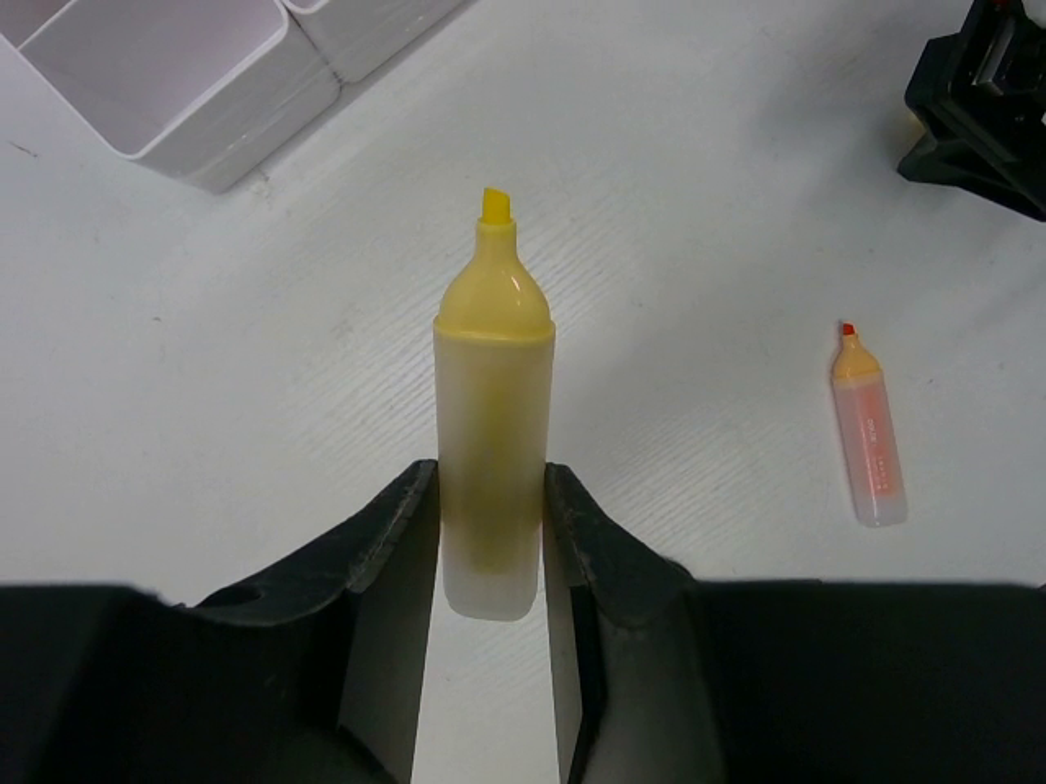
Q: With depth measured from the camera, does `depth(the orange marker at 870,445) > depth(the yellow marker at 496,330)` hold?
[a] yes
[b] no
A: a
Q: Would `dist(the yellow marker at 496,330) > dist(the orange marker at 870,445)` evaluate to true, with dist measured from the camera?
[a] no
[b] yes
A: a
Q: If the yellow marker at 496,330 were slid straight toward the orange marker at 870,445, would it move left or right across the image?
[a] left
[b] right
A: b
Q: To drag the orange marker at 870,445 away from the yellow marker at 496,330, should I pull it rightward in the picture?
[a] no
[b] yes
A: b
